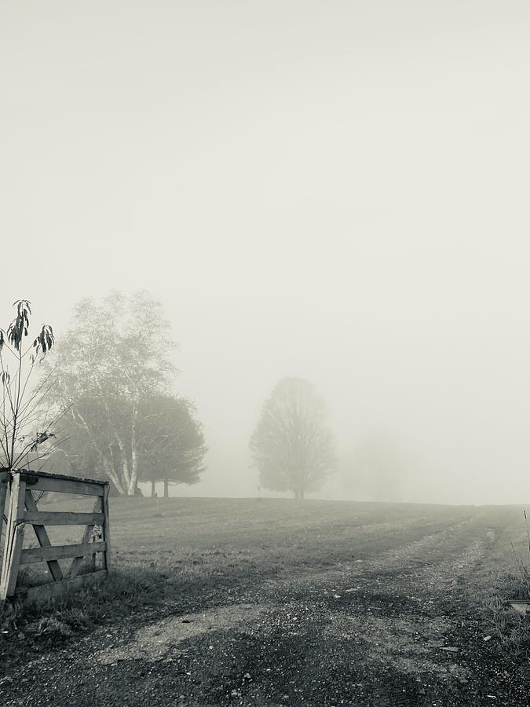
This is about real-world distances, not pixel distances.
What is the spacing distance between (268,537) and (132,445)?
2467 centimetres

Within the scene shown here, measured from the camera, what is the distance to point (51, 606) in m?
6.95

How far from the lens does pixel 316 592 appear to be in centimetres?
921

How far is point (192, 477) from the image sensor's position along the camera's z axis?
162ft

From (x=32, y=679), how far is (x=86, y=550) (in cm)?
366

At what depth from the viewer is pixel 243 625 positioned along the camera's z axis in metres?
6.91

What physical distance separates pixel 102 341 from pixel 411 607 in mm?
38484

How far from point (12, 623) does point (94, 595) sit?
186cm

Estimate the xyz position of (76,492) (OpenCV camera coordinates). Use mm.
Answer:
(-4172, 3085, 8602)

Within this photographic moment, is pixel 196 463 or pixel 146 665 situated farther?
pixel 196 463

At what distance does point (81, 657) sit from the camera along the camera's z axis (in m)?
5.63

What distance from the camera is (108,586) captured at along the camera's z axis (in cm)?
834

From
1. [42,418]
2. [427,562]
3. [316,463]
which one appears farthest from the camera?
[316,463]

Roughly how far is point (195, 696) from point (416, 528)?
22.7m

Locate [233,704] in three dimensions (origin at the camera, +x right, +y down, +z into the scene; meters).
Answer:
(-0.36, 4.02, 4.46)

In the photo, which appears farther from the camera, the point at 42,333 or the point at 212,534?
the point at 212,534

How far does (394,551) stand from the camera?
51.9 feet

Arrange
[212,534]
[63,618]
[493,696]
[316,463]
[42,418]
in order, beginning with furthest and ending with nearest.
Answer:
[316,463] > [42,418] > [212,534] > [63,618] > [493,696]

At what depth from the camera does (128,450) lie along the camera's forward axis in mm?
40969

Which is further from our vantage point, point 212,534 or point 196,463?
point 196,463

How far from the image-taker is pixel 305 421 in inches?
2191

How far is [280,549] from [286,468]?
4025 centimetres

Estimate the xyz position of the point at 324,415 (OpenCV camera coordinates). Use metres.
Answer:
(8.84, 9.25, 57.56)
